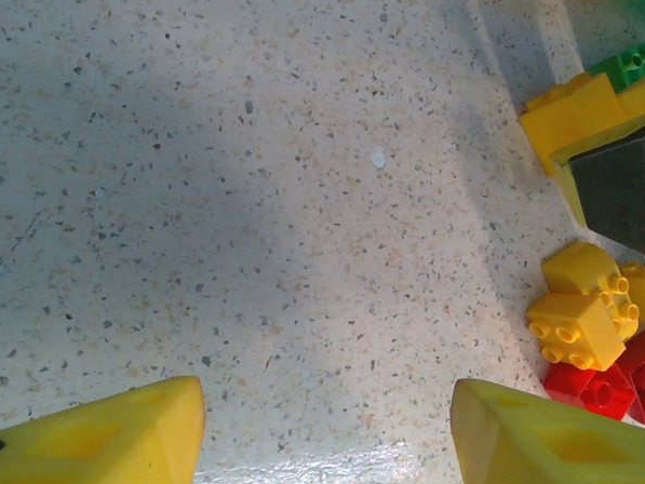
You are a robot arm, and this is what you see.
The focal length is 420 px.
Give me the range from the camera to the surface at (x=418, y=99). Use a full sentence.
In camera coordinates, the surface at (x=418, y=99) has a depth of 20.9 centimeters.
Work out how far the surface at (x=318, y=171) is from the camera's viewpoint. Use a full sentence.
The camera is separated from the surface at (x=318, y=171) by 18.7 centimeters.
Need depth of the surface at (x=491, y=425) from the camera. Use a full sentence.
The distance between the lens and the surface at (x=491, y=425) is 7.2 centimeters.
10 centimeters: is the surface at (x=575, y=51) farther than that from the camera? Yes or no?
yes
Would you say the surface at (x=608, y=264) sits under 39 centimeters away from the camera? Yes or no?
yes
